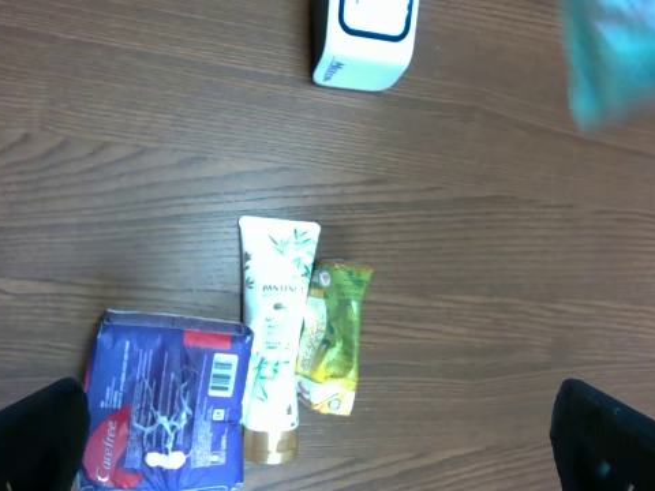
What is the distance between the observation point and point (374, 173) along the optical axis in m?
0.468

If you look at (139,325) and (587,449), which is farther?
(139,325)

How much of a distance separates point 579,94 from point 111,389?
623mm

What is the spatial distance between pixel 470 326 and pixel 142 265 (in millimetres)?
345

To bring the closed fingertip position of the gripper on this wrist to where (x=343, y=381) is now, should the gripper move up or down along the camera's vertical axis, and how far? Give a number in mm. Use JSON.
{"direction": "down", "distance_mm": 82}

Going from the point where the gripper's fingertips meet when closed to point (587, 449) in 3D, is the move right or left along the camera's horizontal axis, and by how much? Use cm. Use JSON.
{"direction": "right", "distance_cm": 4.8}

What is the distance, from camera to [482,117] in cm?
52.1

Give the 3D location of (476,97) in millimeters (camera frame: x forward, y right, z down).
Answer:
(521, 174, -172)

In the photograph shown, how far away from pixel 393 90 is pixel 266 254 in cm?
23.2

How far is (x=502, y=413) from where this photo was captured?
1.633ft

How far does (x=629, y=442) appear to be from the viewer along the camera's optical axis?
0.068 metres

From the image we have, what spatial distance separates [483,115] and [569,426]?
0.499 metres

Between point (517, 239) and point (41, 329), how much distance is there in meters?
0.494

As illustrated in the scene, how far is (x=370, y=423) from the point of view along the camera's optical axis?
445 mm

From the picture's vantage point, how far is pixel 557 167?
554mm

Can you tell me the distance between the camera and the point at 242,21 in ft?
1.420

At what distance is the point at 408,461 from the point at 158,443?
258mm

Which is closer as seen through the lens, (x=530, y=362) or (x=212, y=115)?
(x=212, y=115)

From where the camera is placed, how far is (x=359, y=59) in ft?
1.352

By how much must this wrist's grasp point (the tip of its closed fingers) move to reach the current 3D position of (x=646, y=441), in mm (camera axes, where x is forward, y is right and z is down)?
(-25, 54, -3)

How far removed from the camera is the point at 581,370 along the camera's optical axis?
54.0cm

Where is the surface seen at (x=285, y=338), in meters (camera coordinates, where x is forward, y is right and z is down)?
(0.383, -0.036, 0.081)

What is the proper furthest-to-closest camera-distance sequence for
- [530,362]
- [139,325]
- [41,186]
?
[530,362], [41,186], [139,325]

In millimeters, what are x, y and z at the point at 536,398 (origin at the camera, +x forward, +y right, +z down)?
(514, 241, 177)

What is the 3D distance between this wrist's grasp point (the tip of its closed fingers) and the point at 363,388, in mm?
369

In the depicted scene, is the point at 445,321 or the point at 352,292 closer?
the point at 352,292

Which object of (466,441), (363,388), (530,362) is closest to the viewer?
(363,388)
